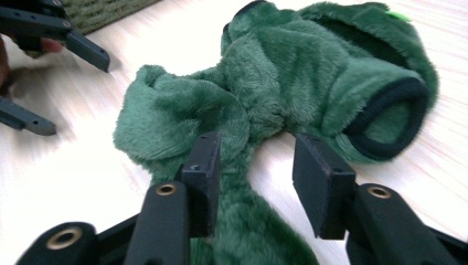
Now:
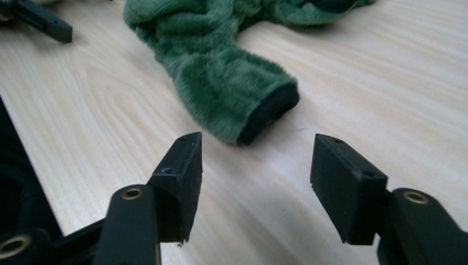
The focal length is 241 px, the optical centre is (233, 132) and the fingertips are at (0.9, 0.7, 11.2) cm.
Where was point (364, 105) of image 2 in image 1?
out of view
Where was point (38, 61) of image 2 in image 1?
[15, 150]
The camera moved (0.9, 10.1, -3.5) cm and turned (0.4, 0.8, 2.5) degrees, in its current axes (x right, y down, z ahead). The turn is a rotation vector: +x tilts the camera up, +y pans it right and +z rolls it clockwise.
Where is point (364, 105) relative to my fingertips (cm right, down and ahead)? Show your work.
Match in image 1: out of view, so can't triangulate
Depth: about 15.4 cm
Right of the camera = (x - centre x) * depth / focal length = (364 - 233) * 15.4 / 241 = 8.4 cm
Down from the camera = (y - centre y) * depth / focal length = (105 - 132) * 15.4 / 241 = -1.7 cm
From the fingertips = (right, down, depth) - fingertips = (8.4, -1.7, 15.4) - (0.9, 0.7, 11.2) = (7.5, -2.4, 4.2) cm
Would the fingertips close on that exact spot? no
